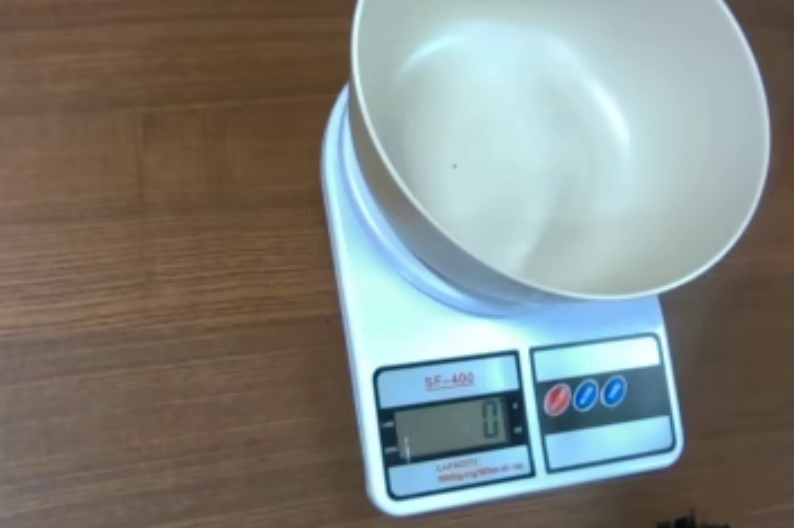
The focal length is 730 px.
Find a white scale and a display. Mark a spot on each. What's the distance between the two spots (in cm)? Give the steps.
White scale: pixel (513, 398), depth ≈ 31.9 cm
Display: pixel (448, 428), depth ≈ 31.0 cm
Difference in the image plane ≈ 3.2 cm
Depth difference = 31.9 − 31.0 = 0.9 cm
Straight-line distance = √(difference in the image plane² + depth difference²) = √(3.2² + 0.9²) = 3.3 cm
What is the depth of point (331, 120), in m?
0.331
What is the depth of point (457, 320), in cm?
31.8
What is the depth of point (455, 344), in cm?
31.6
